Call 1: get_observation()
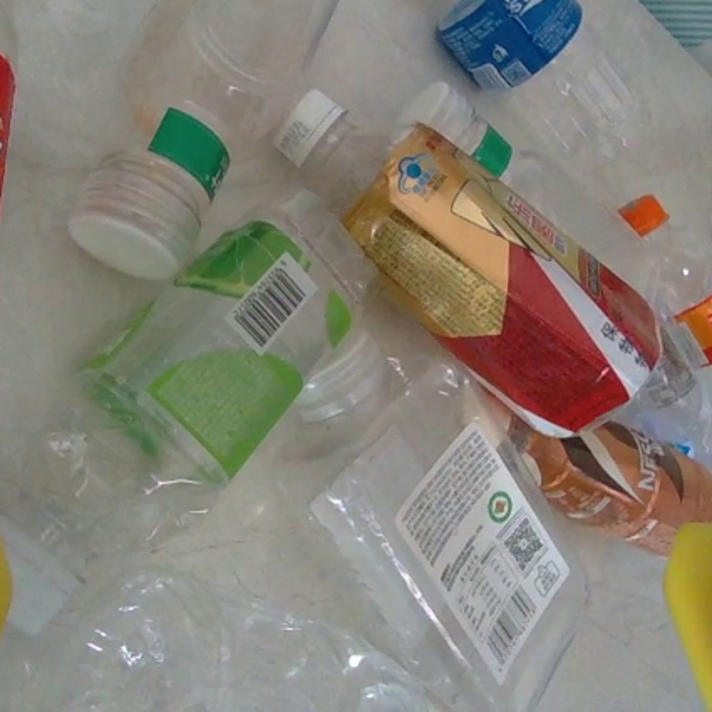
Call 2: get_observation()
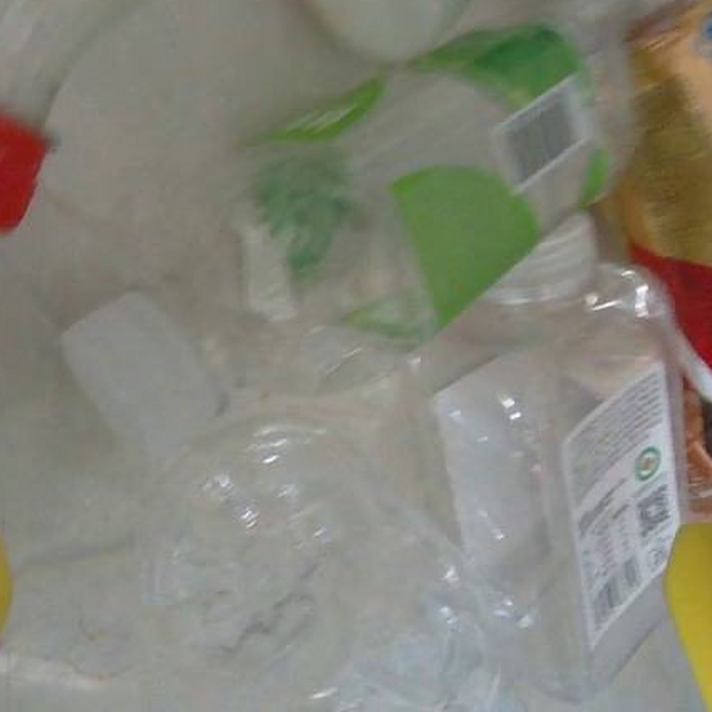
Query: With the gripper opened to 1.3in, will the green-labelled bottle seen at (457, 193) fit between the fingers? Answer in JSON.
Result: {"value": false}
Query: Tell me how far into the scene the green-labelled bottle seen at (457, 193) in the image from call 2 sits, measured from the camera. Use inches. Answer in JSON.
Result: {"value_in": 5.6}
